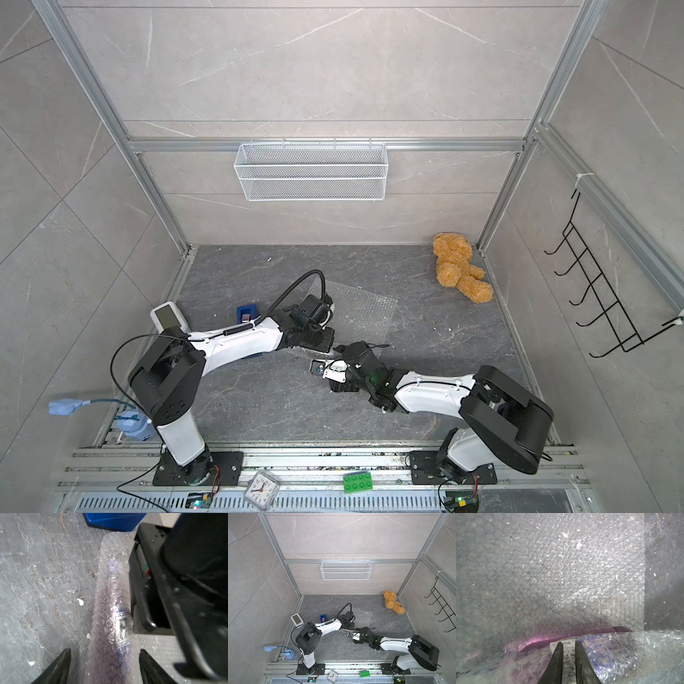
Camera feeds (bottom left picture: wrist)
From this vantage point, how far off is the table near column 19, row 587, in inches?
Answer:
4.3 inches
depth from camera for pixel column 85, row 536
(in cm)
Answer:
18.8 centimetres
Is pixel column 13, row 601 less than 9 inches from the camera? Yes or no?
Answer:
yes
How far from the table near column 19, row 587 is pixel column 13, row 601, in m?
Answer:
0.017 metres
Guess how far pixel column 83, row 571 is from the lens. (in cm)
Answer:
16.7 centimetres
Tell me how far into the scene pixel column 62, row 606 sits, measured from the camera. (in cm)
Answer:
13.3 centimetres
